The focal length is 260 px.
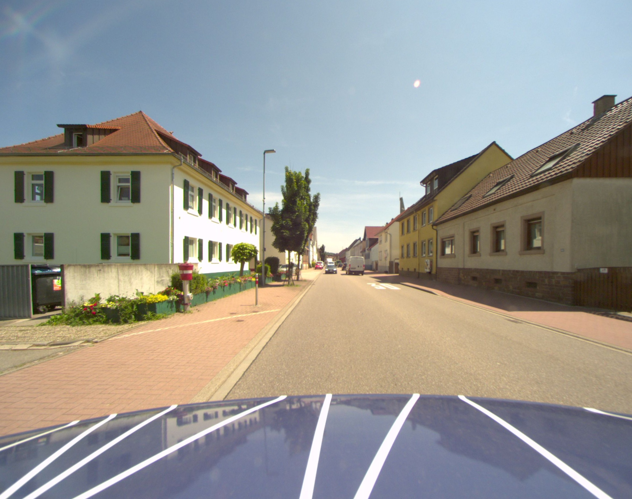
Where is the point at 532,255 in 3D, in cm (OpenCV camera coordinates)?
(909, 26, 1035)

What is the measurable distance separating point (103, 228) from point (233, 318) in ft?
44.0

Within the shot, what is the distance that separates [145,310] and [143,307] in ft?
0.33

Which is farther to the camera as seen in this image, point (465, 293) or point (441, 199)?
point (441, 199)

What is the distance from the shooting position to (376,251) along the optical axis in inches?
2081

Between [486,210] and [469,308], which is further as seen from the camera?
[486,210]

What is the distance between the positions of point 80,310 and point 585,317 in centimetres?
1489

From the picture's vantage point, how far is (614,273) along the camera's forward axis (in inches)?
286

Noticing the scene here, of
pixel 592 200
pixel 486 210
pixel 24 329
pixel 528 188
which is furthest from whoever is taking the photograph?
pixel 486 210

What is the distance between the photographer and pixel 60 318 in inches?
307

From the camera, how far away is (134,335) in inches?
226

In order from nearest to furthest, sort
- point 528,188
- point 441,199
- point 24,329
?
point 24,329 < point 528,188 < point 441,199

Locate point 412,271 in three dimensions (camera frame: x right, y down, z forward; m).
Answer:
(10.12, 2.40, 26.31)

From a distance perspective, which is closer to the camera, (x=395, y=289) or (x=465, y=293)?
(x=465, y=293)

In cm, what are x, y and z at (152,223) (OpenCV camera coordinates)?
(-938, -146, 1558)

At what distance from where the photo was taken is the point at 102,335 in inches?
235

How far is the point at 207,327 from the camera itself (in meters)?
6.52

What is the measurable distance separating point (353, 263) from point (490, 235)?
20.0 m

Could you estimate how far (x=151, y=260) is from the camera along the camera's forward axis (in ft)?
50.9

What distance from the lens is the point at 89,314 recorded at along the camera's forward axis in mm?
6578

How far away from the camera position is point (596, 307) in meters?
7.73

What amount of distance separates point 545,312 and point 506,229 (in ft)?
16.6

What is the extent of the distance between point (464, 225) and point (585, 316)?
9.30 metres
